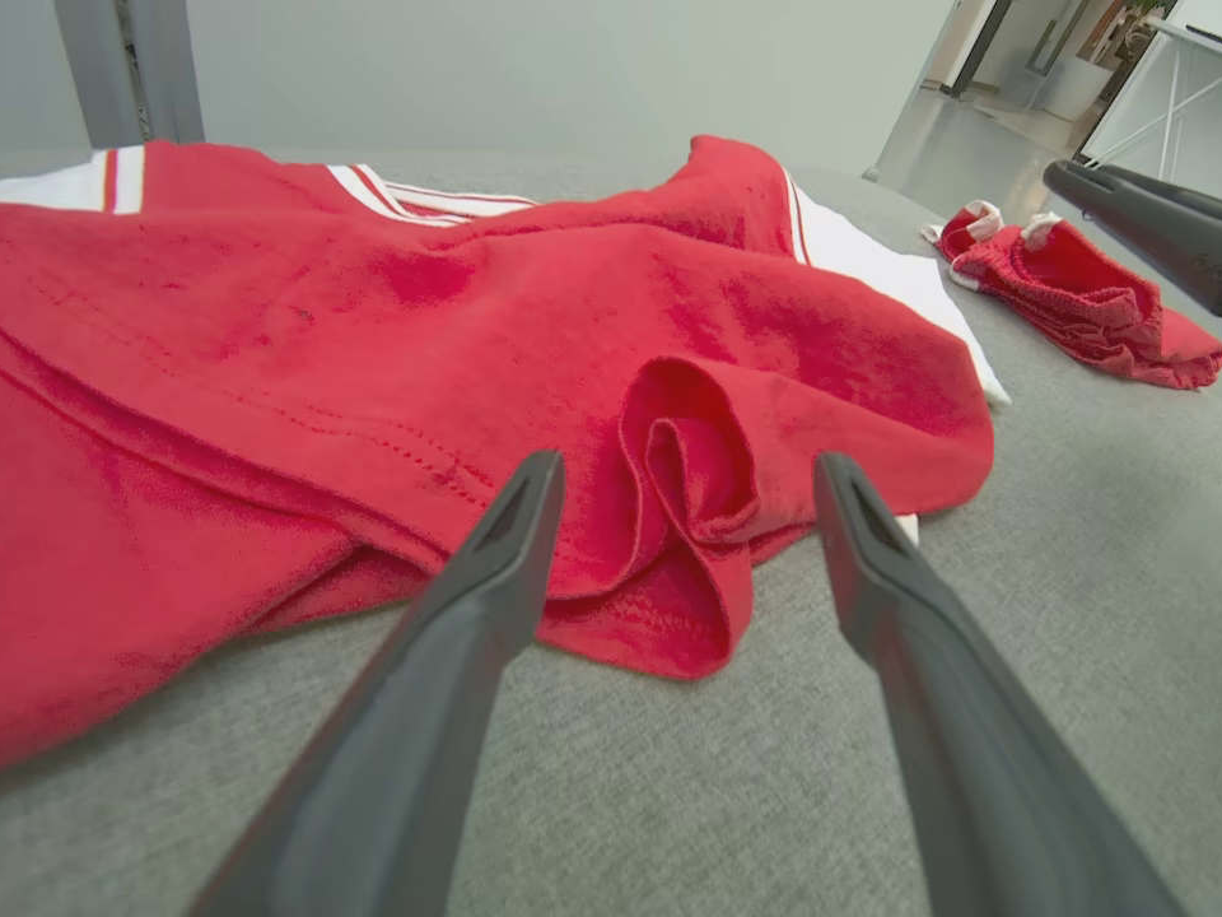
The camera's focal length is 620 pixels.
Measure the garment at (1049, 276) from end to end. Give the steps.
Real size: about 18.6 cm
Edges: (956, 215), (1211, 381)
Size in pixels = sqrt((1211 - 956)^2 + (381 - 215)^2) = 304 px
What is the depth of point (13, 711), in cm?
7.9
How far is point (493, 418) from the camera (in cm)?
13.6
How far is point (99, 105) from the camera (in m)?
0.425
